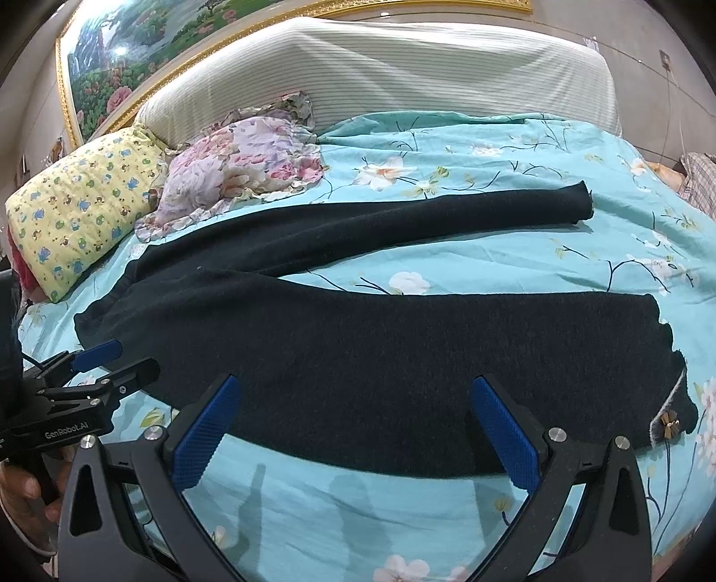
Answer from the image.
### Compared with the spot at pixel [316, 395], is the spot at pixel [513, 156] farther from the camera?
Yes

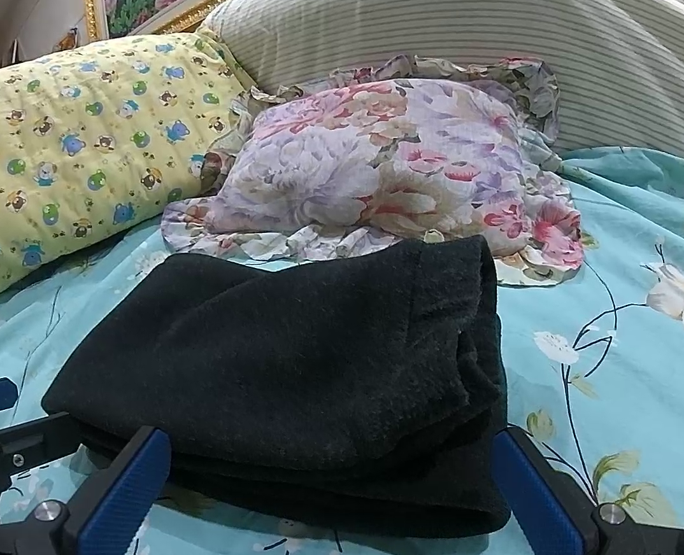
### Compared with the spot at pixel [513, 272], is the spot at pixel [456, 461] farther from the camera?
No

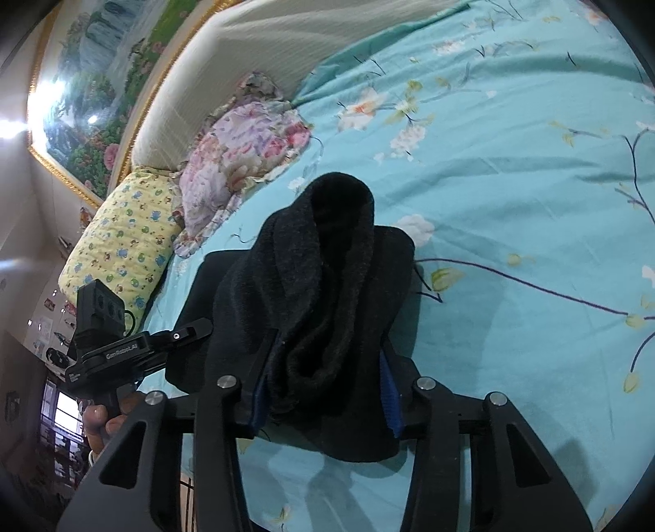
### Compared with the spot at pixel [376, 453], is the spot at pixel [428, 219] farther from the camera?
Yes

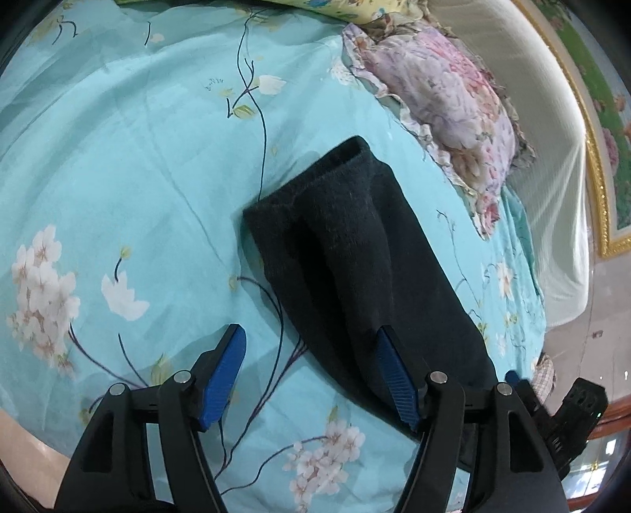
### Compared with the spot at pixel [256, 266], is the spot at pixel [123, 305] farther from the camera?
No

